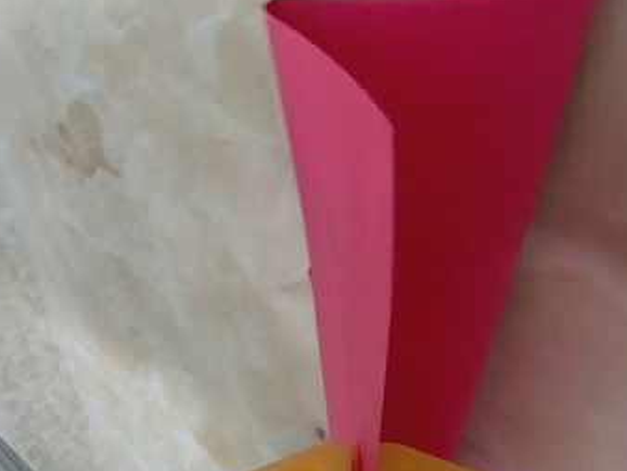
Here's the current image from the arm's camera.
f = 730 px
Measured from the camera, the pale marbled worktop @ (41, 26) is 0.240 metres away.
The camera is separated from point (0, 384) by 0.544 metres.
Compared with point (260, 444), point (110, 327) is farther from the lens by 0.069 metres.
Point (149, 432) is at a depth of 0.316 metres.
Between point (110, 173) and point (548, 440), the greater distance from the camera belongs to point (110, 173).
Looking through the camera, point (522, 312) is about 0.127 metres away.
